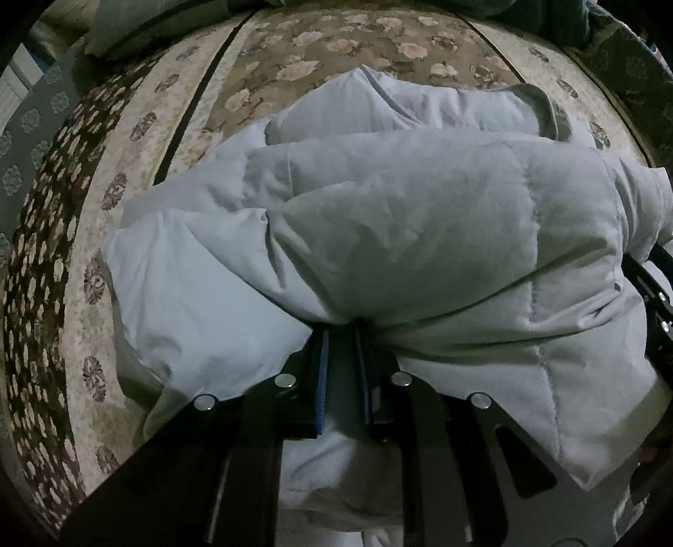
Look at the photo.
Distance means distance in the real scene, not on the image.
Q1. Give an estimate of the distance between point (x=206, y=374) and point (x=236, y=94). Roughly is fine. Answer in a sentence.
A1. The Euclidean distance from point (x=206, y=374) to point (x=236, y=94) measures 275 mm.

Q2. Give an estimate of the distance between point (x=128, y=177) and point (x=431, y=275). Roughly is fine. Answer in a sentence.
A2. The Euclidean distance from point (x=128, y=177) to point (x=431, y=275) measures 309 mm.

Q3. Give an estimate of the distance between point (x=512, y=221) and point (x=279, y=240). Roughly is fine. Answer in a sentence.
A3. The Euclidean distance from point (x=512, y=221) to point (x=279, y=240) measures 88 mm.

Q4. Compute the depth of point (x=279, y=240) in camera coordinates. Roughly is fine. Answer in a sentence.
A4. The estimated depth of point (x=279, y=240) from the camera is 99 mm.

Q5. Give the range difference of point (x=128, y=177) relative to point (x=431, y=275). Roughly is fine. Answer in a sentence.
A5. With point (x=431, y=275) set to zero depth, point (x=128, y=177) sits at 119 mm.

Q6. From the camera's point of view, which is nearer: point (x=206, y=374) or point (x=236, y=94)? Answer in a sentence.
A6. Comparing how far point (x=206, y=374) and point (x=236, y=94) are from the camera, the nearer is point (x=206, y=374).

Q7. I'm checking: point (x=512, y=221) further than 40 mm from the camera? (Y/N)
A7. Y

